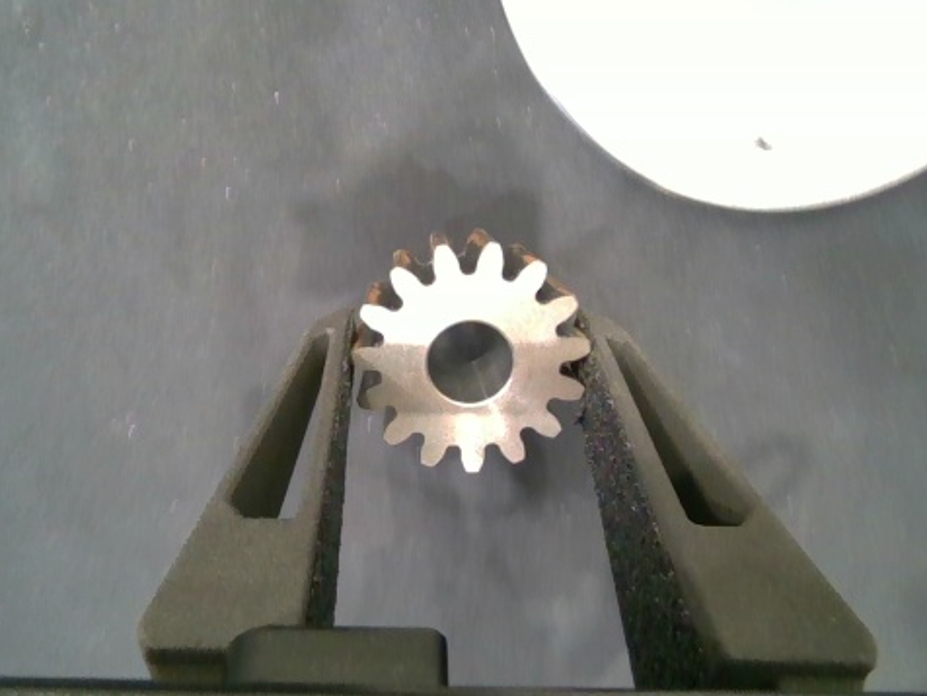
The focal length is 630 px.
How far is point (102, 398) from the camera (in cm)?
16.2
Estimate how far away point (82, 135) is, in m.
0.148
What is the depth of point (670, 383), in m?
0.166
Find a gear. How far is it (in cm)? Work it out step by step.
Location: (480, 396)
Endpoints: (422, 433), (528, 256)
Span in pixels = √((528 - 422)² + (433 - 256)²) = 206 px
Real span ≈ 3.8 cm
Distance = focal length · real span / span in pixels = 630 · 3.8 / 206 = 11.6 cm
